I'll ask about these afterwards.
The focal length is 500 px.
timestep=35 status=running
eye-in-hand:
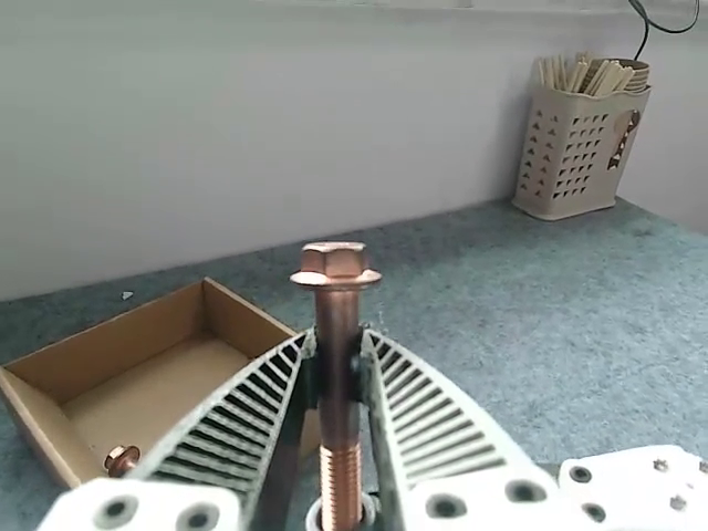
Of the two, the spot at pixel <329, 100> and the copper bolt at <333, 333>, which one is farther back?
The spot at pixel <329, 100>, by depth.
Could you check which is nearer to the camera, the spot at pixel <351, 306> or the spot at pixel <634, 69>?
the spot at pixel <351, 306>
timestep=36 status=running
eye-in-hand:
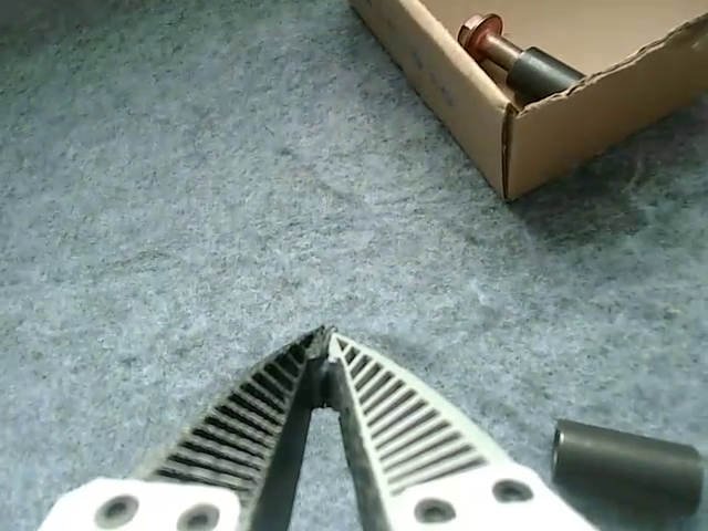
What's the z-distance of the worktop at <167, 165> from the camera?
9.8in, roughly.
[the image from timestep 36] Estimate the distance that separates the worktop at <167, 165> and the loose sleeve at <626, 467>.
Around 9.0in, point to point.
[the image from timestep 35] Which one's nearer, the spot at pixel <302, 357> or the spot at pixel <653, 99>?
Looks like the spot at pixel <302, 357>.
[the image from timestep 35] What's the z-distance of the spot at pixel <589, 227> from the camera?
I'd say 25.2in.
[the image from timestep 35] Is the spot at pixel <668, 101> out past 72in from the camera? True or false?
False.
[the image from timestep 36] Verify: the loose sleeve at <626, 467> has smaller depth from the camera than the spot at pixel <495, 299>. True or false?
True.
